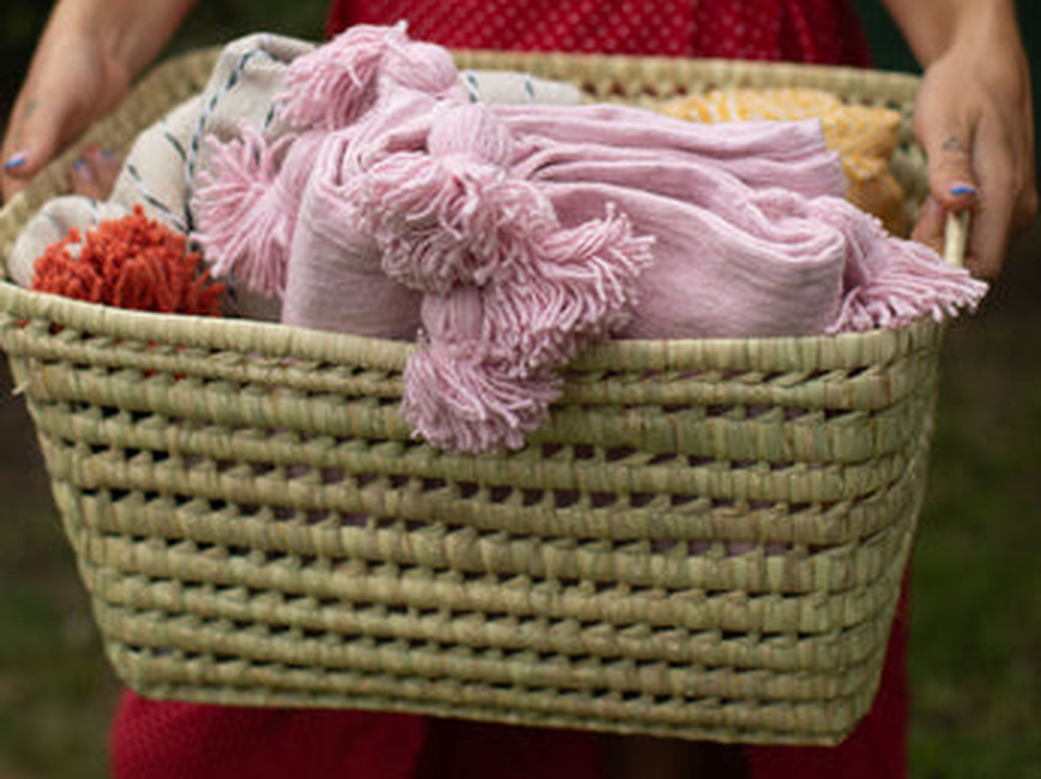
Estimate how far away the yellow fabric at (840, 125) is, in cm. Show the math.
Edge pixels: (660, 101), (909, 233)
True size ≈ 20.2 cm
Size in the image = √((909 − 660)² + (233 − 101)²) = 282 px
Focal length ≈ 2080 px
Distance = focal length × true size / size in the image = 2080 × 20.2 / 282 = 149.0 cm
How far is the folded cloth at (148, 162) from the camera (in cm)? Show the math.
Edge pixels: (27, 289), (308, 44)
True size ≈ 24.7 cm
Size in the image = √((308 − 27)² + (289 − 44)²) = 373 px
Distance = focal length × true size / size in the image = 2080 × 24.7 / 373 = 137.7 cm
